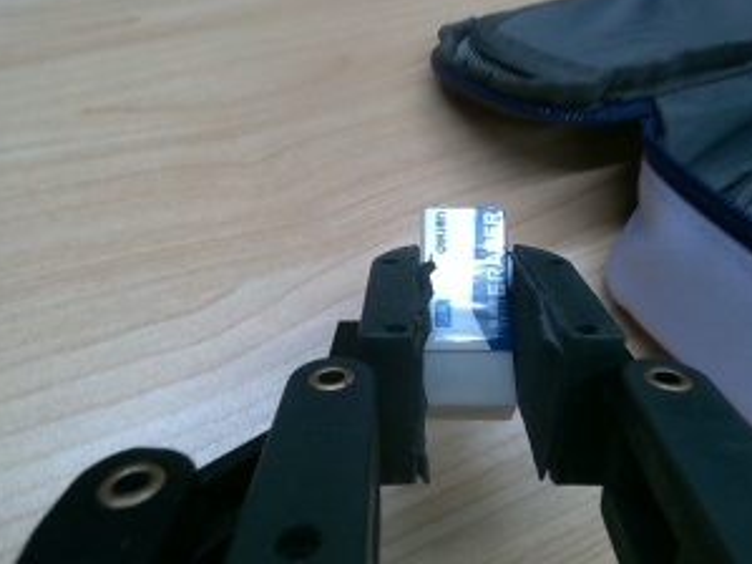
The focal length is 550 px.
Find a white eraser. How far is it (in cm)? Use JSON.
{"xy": [469, 383], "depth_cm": 9.1}
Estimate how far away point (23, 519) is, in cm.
11.3
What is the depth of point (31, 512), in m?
0.114
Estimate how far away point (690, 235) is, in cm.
12.0
